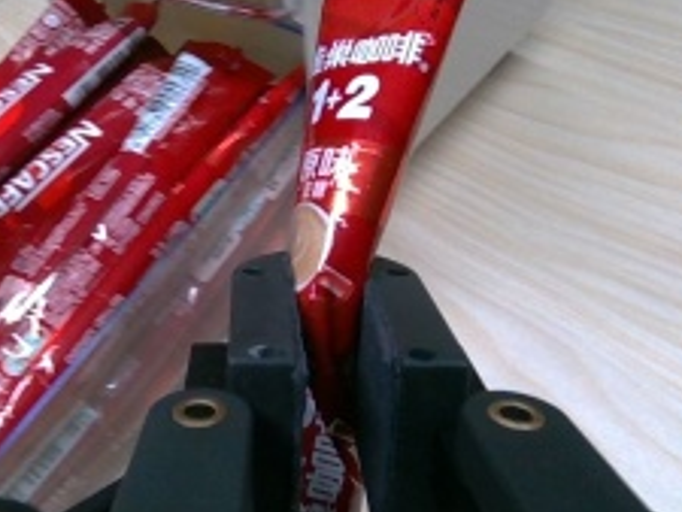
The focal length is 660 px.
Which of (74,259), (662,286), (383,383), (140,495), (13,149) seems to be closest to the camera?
(140,495)

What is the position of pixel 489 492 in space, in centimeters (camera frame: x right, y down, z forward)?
(1.3, 2.2, 6.3)

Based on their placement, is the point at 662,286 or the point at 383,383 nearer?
the point at 383,383

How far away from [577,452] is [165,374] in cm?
13.4

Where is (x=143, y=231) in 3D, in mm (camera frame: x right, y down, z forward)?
(-48, -6, 156)

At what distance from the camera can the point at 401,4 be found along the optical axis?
3.74 inches

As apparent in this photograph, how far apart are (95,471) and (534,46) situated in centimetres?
25.6

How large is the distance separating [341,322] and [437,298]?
0.146m

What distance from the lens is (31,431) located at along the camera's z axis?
0.467 ft

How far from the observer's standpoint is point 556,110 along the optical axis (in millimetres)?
285

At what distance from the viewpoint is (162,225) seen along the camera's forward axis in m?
0.157

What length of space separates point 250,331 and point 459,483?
2.8 centimetres

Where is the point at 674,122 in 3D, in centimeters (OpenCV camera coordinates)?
(13.0, -5.3, 27.9)

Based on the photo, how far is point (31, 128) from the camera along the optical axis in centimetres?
18.5

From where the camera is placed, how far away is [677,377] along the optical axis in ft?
0.704

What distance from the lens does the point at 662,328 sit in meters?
0.224

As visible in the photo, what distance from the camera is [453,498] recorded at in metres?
0.074

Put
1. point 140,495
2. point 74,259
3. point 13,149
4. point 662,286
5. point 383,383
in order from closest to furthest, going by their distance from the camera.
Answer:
point 140,495 < point 383,383 < point 74,259 < point 13,149 < point 662,286

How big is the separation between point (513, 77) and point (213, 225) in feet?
0.595

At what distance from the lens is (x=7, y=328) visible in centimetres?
15.2

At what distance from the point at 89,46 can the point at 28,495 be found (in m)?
0.131

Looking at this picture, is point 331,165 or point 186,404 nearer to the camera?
point 186,404

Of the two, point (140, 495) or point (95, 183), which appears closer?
point (140, 495)
